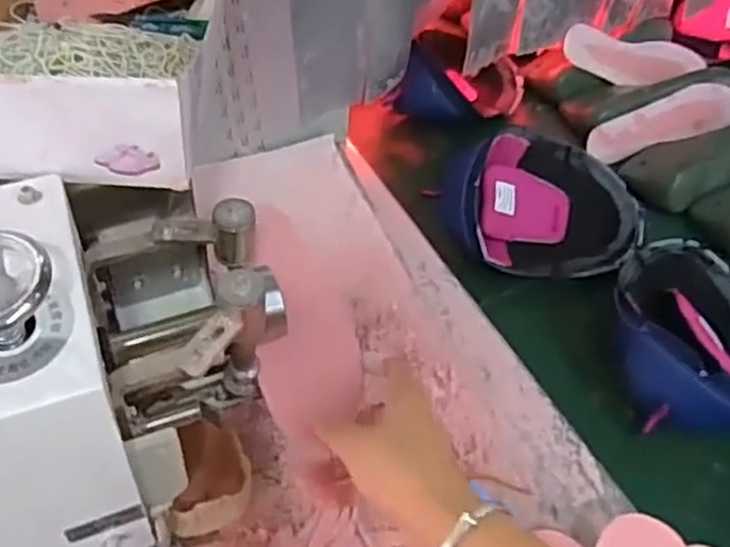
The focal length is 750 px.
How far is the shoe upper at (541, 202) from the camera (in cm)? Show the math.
Endpoints: (439, 207), (641, 209)
Actual span ~ 22.2 cm
Span in the image = sqrt((641 - 439)**2 + (209 - 207)**2) = 202 px
Distance = focal length * actual span / span in the image = 750 * 22.2 / 202 = 82.4 cm
